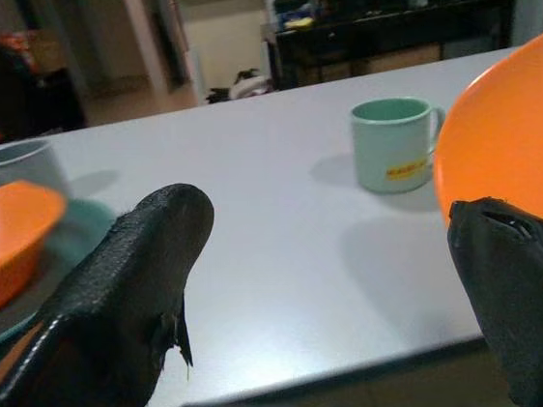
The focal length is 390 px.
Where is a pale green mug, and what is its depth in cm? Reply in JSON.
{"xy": [396, 144], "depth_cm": 38.9}
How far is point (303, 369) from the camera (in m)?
0.252
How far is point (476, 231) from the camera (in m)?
0.087
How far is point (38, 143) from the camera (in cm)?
48.5
